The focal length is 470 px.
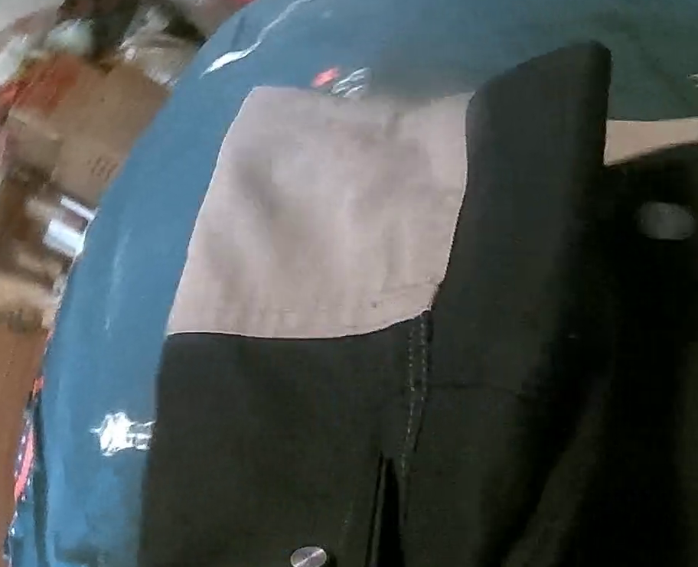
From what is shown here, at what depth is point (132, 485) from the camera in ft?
1.041

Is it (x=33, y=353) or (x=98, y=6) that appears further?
(x=98, y=6)

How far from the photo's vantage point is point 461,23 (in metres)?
0.269

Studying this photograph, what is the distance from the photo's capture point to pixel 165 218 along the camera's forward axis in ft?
1.628

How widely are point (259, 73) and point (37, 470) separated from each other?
0.639 m

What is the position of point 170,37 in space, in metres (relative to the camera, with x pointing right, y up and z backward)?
(-0.838, 1.132, -1.829)

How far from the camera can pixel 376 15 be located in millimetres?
371

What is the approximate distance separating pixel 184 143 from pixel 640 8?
56.4cm

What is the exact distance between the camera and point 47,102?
4.574 ft

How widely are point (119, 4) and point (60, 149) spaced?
0.784 metres

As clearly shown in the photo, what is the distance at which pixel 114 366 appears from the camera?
43.6cm

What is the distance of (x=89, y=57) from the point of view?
157.9 cm

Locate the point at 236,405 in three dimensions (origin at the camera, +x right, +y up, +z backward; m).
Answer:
(-0.044, -0.046, -0.175)

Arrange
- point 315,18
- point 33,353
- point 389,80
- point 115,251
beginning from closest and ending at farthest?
1. point 389,80
2. point 315,18
3. point 115,251
4. point 33,353

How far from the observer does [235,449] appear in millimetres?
163

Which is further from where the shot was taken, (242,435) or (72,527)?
(72,527)

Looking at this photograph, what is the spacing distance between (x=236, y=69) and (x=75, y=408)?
492 mm

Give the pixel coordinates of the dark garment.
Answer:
[297,438]
